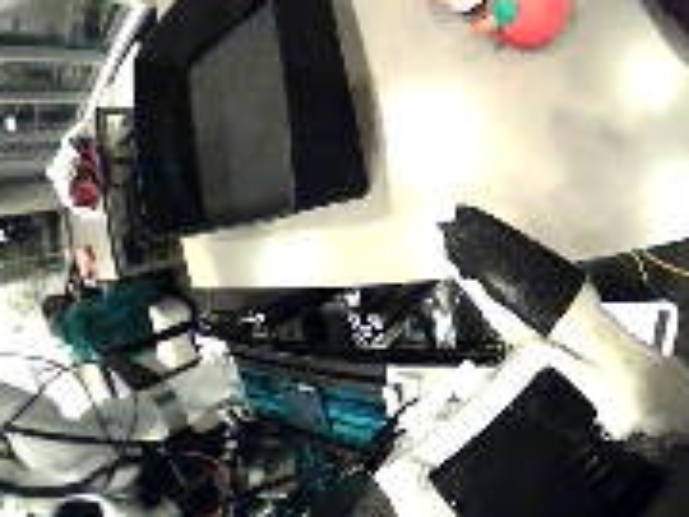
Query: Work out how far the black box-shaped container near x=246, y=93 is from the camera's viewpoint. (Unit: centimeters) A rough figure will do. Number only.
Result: 43
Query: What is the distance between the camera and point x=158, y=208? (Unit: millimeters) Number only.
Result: 488
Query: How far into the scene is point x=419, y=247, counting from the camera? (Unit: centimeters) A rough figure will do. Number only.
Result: 35
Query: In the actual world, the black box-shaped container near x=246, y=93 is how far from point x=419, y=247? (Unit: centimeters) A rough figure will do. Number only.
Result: 38
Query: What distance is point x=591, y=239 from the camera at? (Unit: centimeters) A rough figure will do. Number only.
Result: 24
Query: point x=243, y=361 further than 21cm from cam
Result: yes
